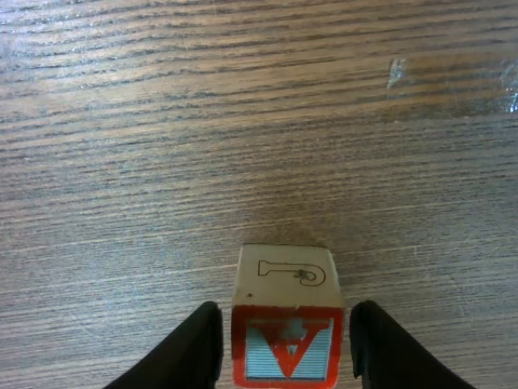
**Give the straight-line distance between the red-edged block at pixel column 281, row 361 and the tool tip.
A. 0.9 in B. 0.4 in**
B

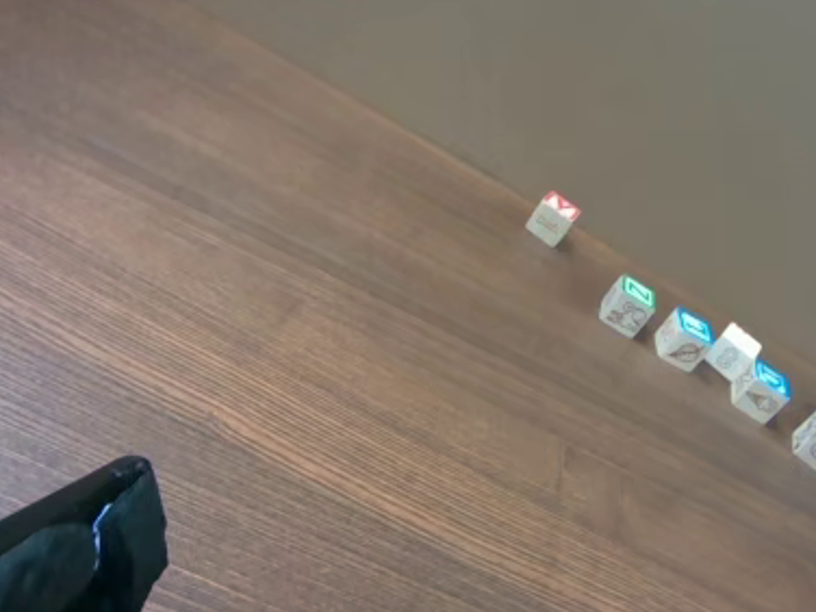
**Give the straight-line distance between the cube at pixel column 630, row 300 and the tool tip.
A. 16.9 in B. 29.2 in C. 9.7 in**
A

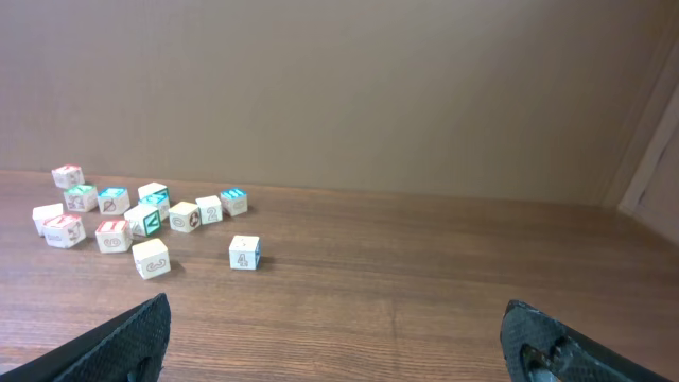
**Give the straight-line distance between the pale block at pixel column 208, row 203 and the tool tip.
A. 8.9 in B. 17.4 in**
B

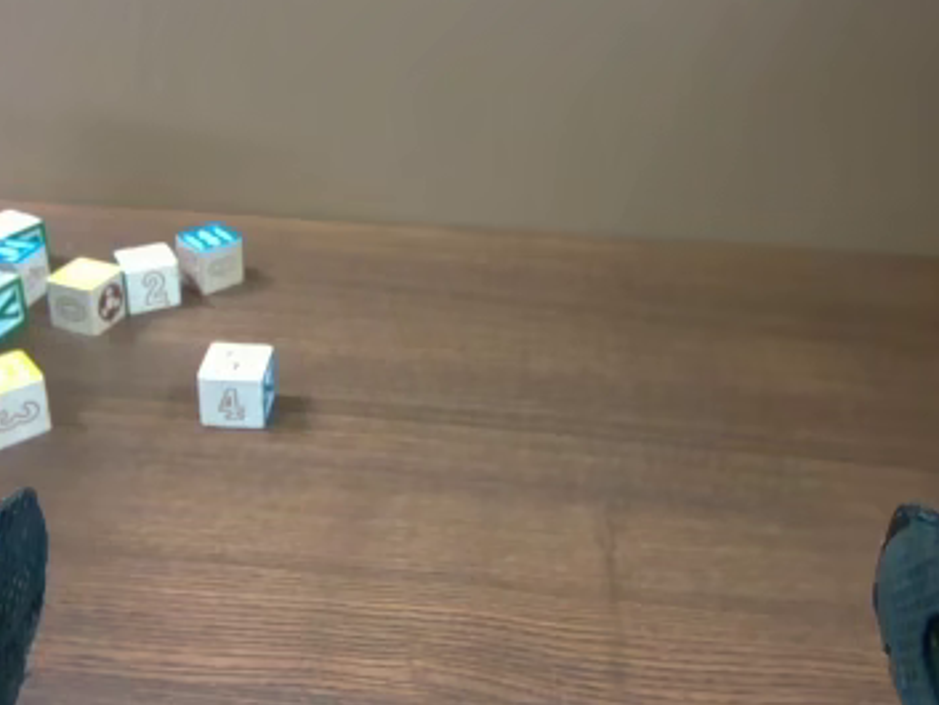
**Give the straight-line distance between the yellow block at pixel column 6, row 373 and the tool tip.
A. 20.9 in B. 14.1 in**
B

